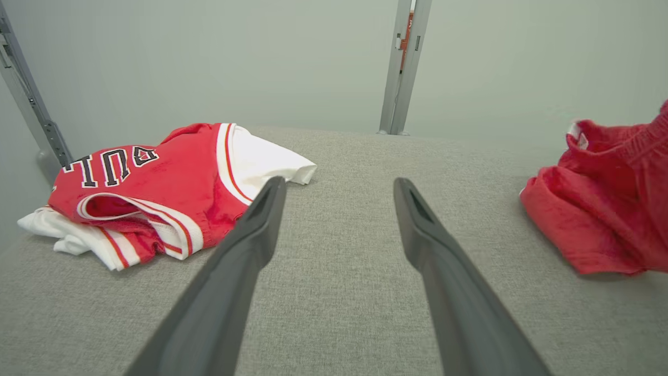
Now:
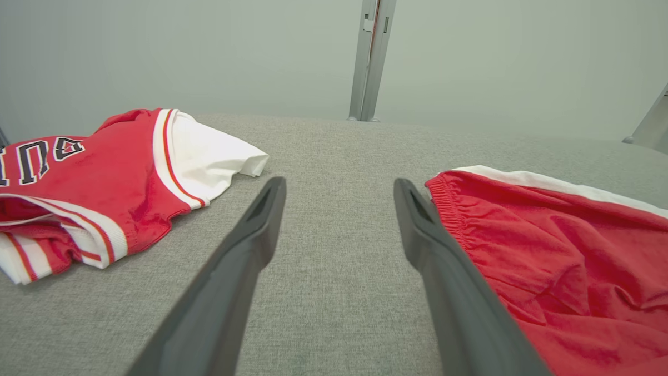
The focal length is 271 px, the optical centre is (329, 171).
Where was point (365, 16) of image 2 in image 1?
[397, 35]
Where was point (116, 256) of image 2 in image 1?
[194, 250]
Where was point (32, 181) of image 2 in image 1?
[115, 183]
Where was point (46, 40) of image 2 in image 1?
[107, 59]
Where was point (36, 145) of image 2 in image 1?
[116, 152]
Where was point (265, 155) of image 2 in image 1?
[314, 165]
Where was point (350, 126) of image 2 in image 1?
[386, 140]
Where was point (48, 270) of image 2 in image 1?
[136, 259]
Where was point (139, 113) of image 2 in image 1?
[201, 126]
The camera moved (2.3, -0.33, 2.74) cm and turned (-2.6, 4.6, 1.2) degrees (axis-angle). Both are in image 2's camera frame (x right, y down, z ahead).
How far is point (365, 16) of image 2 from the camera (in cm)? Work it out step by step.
Same point in image 1: (397, 35)
Lens distortion: small
With the camera's turn undone = (397, 35) rotated by (2.6, -4.6, -1.2) degrees = (373, 20)
Shift in x = 373 - 365 = 8 px, too small to triangulate
Depth ≈ 63.9 cm
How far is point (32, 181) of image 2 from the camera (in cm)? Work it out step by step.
Same point in image 1: (115, 183)
Lens distortion: too large to triangulate
Depth ≈ 23.0 cm
